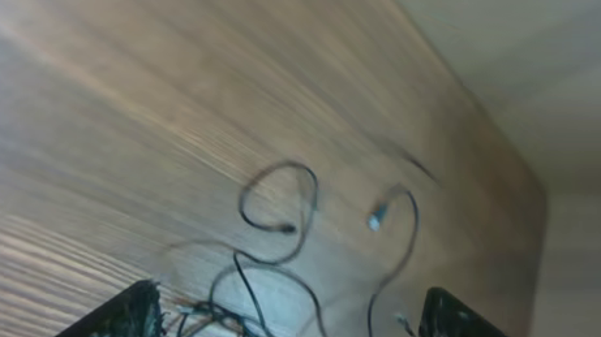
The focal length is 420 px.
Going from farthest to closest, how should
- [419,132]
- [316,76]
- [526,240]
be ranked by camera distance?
[526,240] > [419,132] > [316,76]

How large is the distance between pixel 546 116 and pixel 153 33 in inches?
28.61

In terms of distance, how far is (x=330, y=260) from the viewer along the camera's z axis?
1.836 ft

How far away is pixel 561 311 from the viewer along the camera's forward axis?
0.937 metres

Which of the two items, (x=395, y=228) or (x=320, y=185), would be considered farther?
(x=395, y=228)

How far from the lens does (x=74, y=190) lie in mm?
360

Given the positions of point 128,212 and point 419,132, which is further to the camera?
point 419,132

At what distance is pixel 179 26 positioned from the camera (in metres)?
0.423

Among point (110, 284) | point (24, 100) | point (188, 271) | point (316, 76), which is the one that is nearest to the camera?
point (24, 100)

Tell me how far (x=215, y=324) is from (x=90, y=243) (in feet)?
0.516

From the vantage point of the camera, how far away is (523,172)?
3.148 ft

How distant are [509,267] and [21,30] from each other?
937mm

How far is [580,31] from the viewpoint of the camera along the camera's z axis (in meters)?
0.597

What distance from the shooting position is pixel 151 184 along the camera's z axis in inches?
15.90

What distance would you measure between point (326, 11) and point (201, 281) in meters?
0.376

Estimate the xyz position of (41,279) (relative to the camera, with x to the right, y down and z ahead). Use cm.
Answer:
(-21.2, 9.0, 34.3)

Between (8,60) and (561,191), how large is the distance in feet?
3.687

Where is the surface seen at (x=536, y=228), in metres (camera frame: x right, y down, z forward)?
(0.556, 0.141, 1.001)

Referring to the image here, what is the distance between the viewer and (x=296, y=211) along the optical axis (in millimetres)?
522

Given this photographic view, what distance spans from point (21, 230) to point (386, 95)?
0.495m

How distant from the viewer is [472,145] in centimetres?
81.1

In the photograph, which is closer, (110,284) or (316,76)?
(110,284)

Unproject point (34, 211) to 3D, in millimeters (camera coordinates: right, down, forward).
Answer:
(-216, 35, 340)
